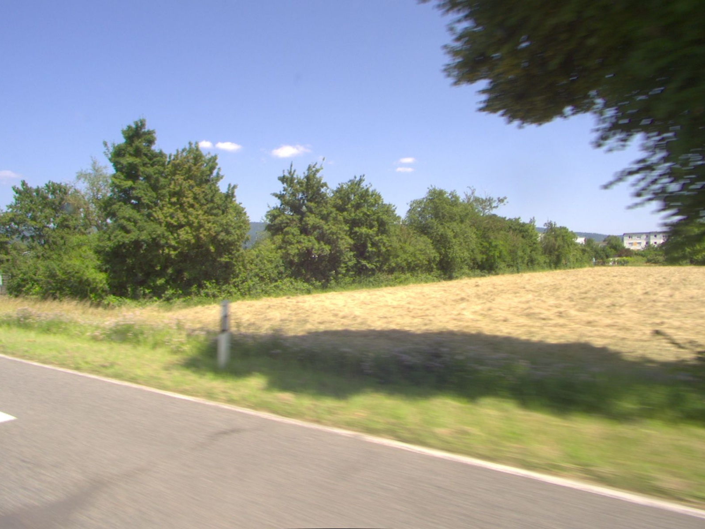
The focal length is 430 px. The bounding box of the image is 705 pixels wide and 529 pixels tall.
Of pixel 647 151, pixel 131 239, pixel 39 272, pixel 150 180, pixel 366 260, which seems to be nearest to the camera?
pixel 647 151

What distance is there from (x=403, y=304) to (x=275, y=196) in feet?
60.3

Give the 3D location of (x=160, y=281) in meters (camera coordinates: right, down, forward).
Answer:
(-11.56, 1.00, 25.61)

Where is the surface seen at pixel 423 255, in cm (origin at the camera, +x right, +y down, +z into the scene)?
(833, -104, 5119)

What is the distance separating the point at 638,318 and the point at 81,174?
33784 mm

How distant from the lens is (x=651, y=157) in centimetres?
747

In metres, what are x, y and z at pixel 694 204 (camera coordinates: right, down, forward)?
(4.88, -0.83, 6.38)

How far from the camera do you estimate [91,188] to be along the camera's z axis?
94.1 ft

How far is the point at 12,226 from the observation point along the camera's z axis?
126 ft

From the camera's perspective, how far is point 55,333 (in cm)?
1078

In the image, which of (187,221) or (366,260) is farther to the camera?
(366,260)

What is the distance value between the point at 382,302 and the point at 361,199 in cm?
1601

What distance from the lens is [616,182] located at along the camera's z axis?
288 inches

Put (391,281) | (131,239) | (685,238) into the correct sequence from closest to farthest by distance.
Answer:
(685,238)
(131,239)
(391,281)

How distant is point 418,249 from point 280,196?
18.1 metres

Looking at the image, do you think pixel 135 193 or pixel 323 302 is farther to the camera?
pixel 323 302

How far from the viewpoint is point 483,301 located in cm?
2840

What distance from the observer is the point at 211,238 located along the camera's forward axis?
1120 inches

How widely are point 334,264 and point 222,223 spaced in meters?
13.8

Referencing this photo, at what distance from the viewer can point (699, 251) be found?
691 cm

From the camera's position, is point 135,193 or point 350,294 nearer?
point 135,193

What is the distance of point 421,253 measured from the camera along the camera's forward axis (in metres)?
51.2

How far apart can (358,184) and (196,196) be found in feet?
63.1
